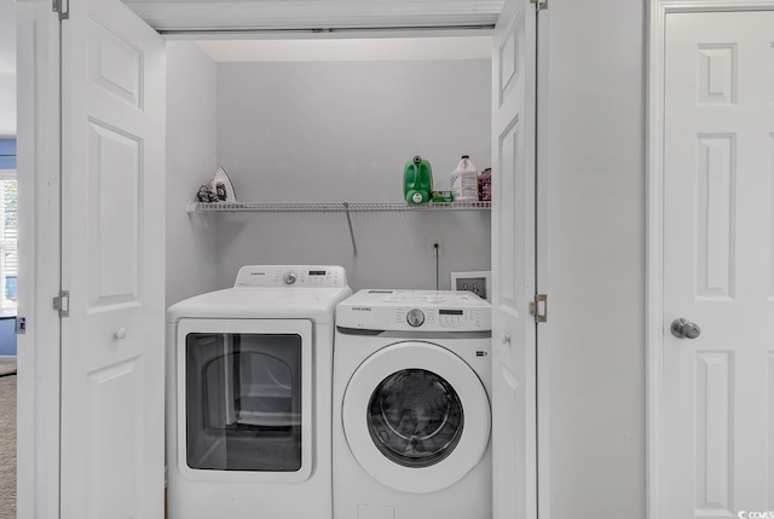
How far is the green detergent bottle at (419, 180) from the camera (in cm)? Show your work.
Edge pixels: (417, 155), (417, 204)
Real size ≈ 27.3 cm
Size in the image = 204 - 155 = 49 px
Focal length ≈ 420 px
Distance = focal length × real size / size in the image = 420 × 27.3 / 49 = 234.0 cm
